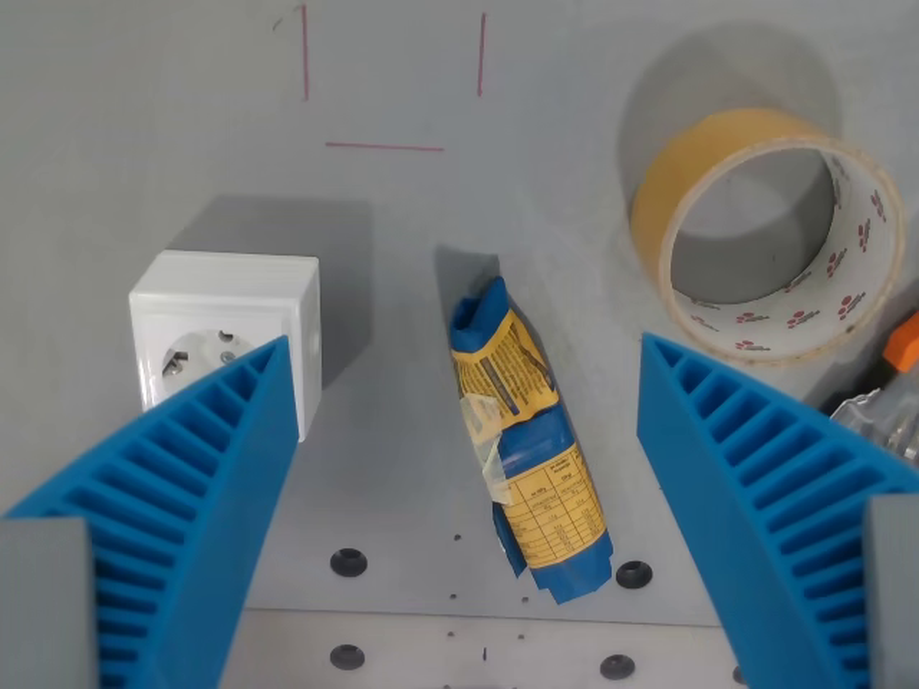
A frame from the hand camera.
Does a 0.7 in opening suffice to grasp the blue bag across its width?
no
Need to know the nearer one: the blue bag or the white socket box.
the white socket box
